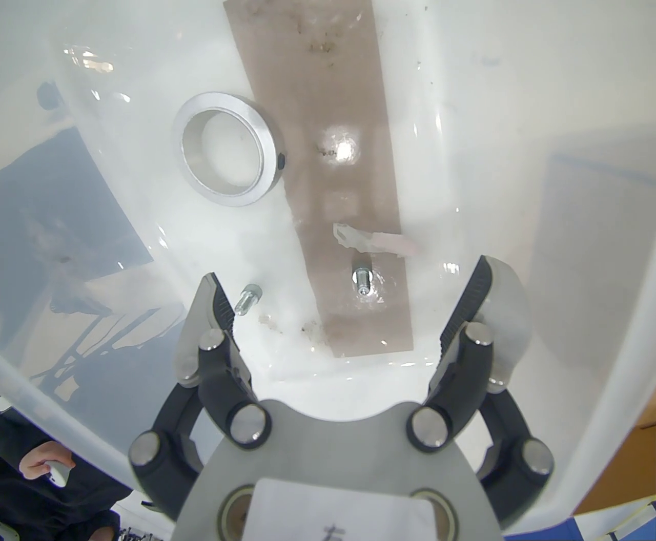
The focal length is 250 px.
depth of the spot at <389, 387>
Measured from the camera, the spot at <389, 387> is 21.0 centimetres away.
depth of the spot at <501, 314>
Measured from the camera, the spot at <501, 314> is 8.2 centimetres away.
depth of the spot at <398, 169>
Measured from the camera, the spot at <398, 169> is 12.3 centimetres away.
